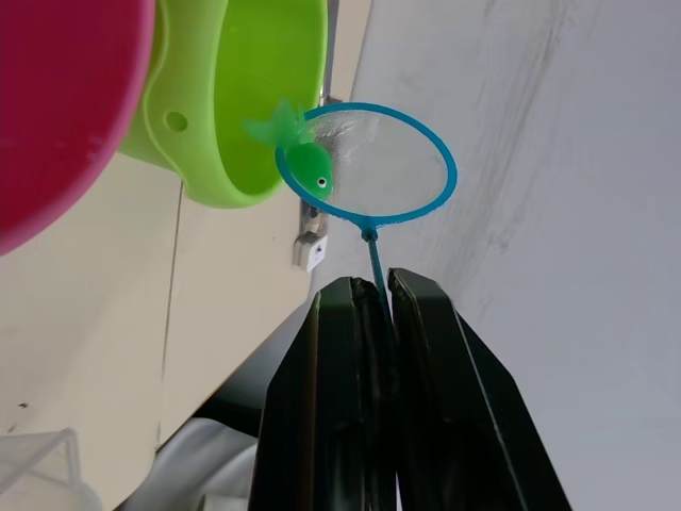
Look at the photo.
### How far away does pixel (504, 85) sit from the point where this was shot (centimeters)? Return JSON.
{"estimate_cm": 58.6}

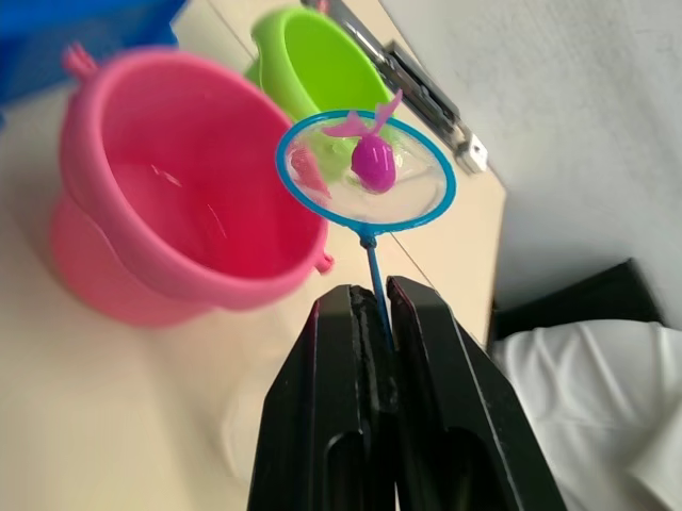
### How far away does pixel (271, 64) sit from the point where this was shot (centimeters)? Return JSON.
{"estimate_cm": 24.5}

